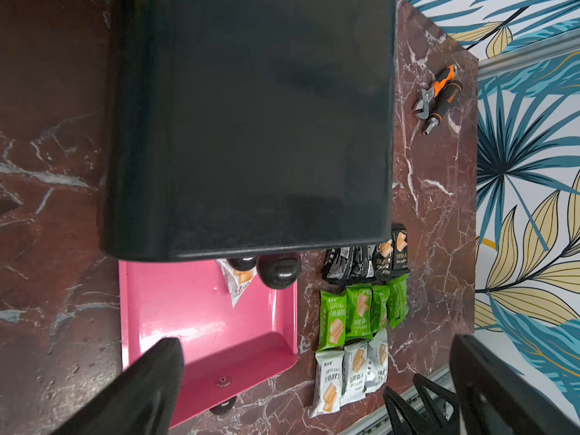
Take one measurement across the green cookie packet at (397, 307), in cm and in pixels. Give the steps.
True size ≈ 8.1 cm
Endpoints: (397, 325), (398, 277)
Apparent size = √((398 − 397)² + (325 − 277)²) = 48 px
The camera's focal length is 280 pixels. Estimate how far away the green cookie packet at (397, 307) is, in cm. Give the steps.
Depth = focal length × true size / apparent size = 280 × 8.1 / 48 = 47.2 cm
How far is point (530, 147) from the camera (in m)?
0.708
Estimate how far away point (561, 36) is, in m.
0.652
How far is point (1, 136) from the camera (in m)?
0.218
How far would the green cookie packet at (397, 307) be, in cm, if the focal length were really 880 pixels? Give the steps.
Depth = focal length × true size / apparent size = 880 × 8.1 / 48 = 148.5 cm
